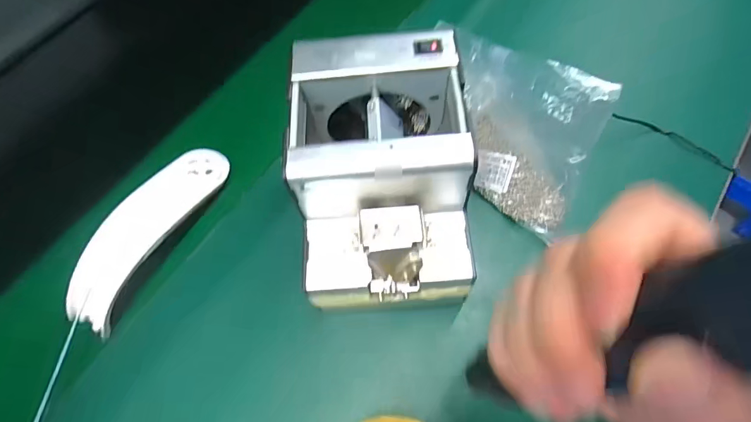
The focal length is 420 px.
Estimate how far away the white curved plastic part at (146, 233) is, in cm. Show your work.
Endpoints: (205, 148), (73, 321)
Real span ≈ 20.7 cm
Span in pixels = √((205 - 73)² + (321 - 148)²) = 218 px
Distance = focal length × real span / span in pixels = 420 × 20.7 / 218 = 39.9 cm
